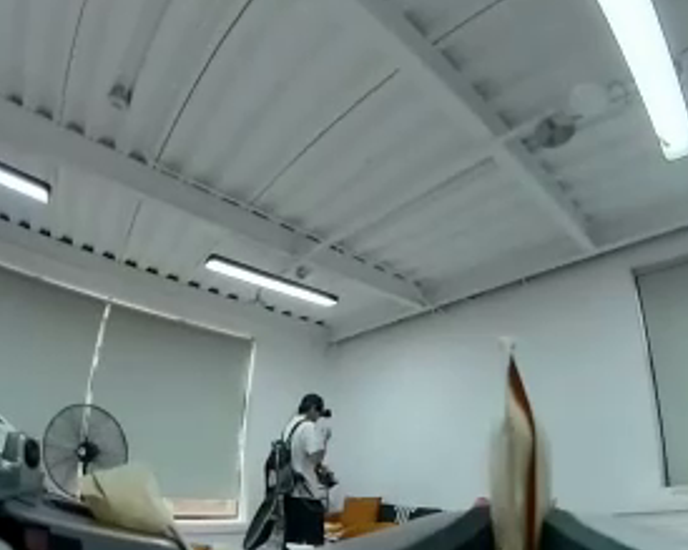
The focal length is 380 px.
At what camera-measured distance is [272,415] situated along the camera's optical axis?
16.242 feet

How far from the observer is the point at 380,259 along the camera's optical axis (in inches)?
145.09

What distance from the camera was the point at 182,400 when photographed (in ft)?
15.068

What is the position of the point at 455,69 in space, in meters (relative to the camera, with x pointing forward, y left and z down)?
(1.771, -0.476, -1.042)

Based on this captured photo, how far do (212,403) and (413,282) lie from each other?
284.7cm

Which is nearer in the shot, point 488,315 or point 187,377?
point 488,315

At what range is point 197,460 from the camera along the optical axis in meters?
4.427

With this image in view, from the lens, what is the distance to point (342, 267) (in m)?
3.639

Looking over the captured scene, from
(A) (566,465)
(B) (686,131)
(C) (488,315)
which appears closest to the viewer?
(B) (686,131)

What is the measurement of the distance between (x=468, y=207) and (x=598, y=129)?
3.712 ft

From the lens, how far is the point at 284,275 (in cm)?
420.3

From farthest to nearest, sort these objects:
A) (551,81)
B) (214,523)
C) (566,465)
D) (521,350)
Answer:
(214,523)
(521,350)
(566,465)
(551,81)

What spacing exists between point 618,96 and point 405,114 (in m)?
1.140

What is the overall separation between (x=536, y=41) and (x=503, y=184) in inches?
43.24

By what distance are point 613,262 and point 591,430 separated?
1.448 metres

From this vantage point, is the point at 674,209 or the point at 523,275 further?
the point at 523,275

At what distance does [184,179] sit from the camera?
296.6 centimetres

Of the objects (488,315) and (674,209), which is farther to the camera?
(488,315)

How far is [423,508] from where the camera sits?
3.279 meters

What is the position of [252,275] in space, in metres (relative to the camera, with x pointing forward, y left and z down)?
(3.406, 0.764, -0.005)

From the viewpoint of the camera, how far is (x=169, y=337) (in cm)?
475.3

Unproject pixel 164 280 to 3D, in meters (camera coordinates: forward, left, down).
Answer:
(4.783, 2.131, 0.027)

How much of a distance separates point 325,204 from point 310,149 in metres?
0.576
